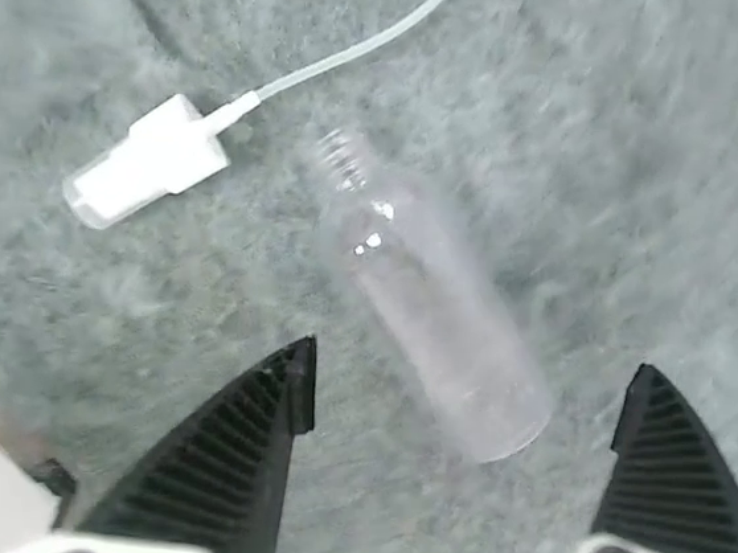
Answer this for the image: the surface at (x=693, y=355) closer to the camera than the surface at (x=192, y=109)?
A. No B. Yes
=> A
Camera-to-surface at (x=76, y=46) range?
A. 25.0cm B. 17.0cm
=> B
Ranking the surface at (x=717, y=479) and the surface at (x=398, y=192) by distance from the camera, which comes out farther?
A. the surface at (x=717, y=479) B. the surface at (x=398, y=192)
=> B
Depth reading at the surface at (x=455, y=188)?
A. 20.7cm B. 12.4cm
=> A
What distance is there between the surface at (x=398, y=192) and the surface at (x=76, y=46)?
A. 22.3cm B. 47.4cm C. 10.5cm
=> C
